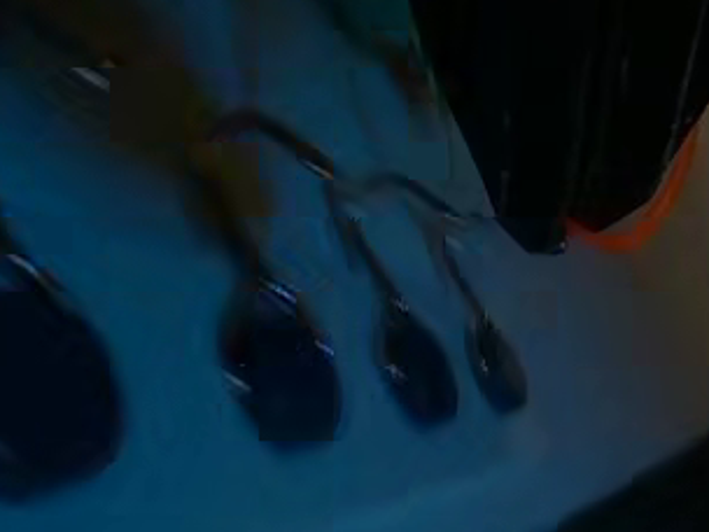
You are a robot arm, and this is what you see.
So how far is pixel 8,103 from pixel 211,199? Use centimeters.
2.8 cm
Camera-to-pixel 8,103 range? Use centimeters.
9.8 cm
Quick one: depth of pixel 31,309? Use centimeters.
9.1 cm
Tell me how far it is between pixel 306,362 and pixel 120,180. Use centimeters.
3.4 cm
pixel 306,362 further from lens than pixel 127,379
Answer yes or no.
yes
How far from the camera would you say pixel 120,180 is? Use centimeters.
10.6 cm
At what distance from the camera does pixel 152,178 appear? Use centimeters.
11.1 cm
